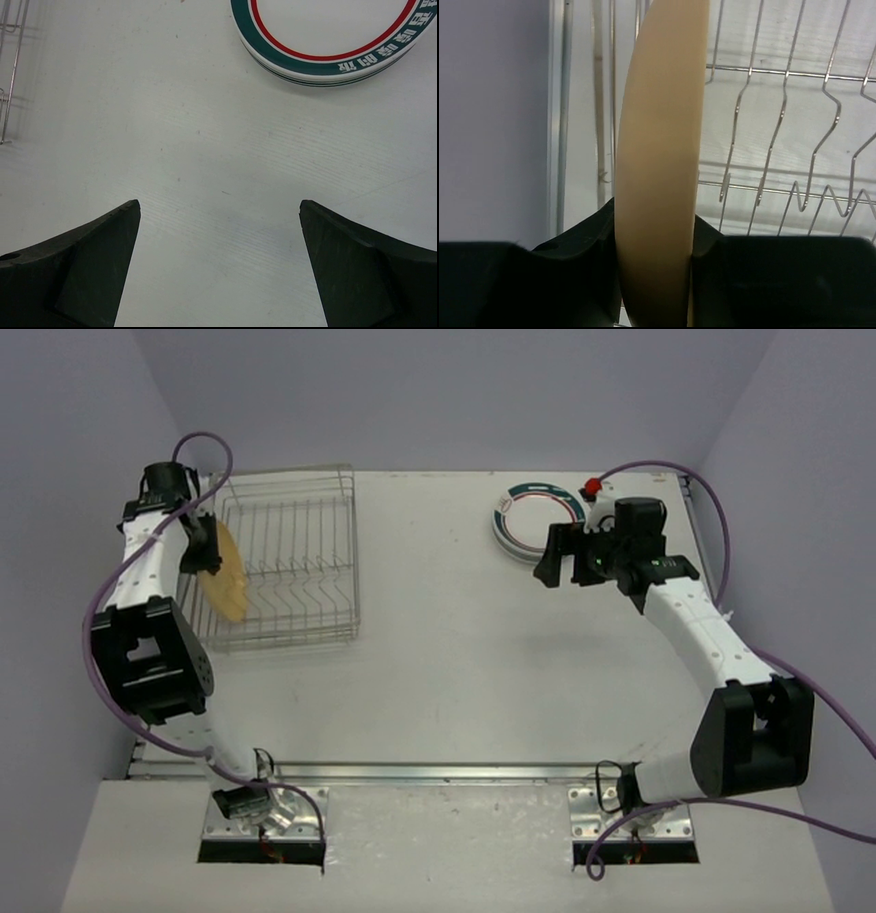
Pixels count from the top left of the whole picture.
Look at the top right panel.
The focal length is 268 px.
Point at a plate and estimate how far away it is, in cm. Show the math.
Pixel: (661, 171)
Edges: (616, 159), (698, 165)
Size in the image = √((698 - 616)² + (165 - 159)²) = 82 px
Physical size ≈ 2.2 cm
Depth = focal length · physical size / size in the image = 268 · 2.2 / 82 = 7.2 cm
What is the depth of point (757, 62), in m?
0.23
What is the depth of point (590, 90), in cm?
26.5
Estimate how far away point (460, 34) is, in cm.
19.1
